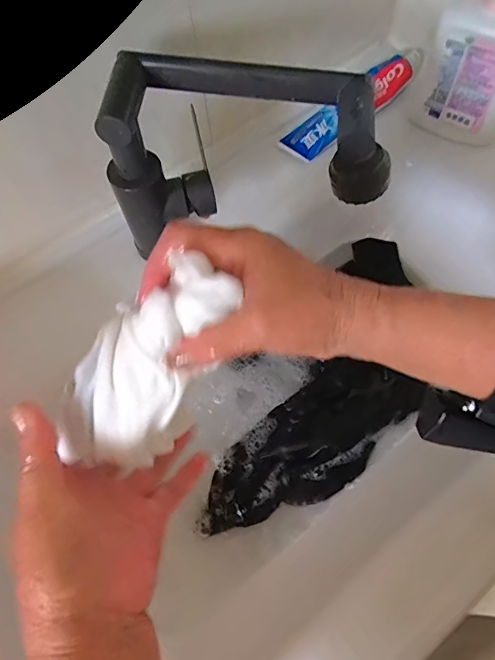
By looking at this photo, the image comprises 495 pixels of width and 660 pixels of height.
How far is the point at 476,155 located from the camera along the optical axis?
0.504 metres

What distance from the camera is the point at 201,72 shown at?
358mm

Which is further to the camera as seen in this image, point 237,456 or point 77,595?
point 237,456

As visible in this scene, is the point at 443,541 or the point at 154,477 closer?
the point at 154,477

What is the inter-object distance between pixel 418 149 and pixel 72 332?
44.9cm

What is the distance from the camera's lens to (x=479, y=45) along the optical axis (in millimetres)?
435

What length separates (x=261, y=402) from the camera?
50.5 cm

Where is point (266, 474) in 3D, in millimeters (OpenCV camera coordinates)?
(20, 149, 469)

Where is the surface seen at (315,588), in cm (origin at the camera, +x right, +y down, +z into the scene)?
(6.5, 24.7, 43.5)

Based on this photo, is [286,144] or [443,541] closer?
[443,541]

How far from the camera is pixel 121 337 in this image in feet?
0.847

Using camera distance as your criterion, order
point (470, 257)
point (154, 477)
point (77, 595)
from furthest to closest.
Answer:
point (470, 257) → point (154, 477) → point (77, 595)

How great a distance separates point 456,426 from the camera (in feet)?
0.951

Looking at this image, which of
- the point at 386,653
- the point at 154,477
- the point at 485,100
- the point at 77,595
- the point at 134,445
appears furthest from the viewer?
the point at 485,100

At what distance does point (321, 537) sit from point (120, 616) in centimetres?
26.4

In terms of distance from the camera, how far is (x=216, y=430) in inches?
19.47

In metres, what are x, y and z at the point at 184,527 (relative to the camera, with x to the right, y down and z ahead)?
(-0.062, 0.194, 0.446)

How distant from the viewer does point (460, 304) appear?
23.7 centimetres

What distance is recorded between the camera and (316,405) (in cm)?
48.7

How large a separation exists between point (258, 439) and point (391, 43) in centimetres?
53.7

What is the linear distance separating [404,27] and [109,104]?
44.0 cm

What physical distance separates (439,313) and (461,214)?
1.093 feet

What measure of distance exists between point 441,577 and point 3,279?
20.45 inches
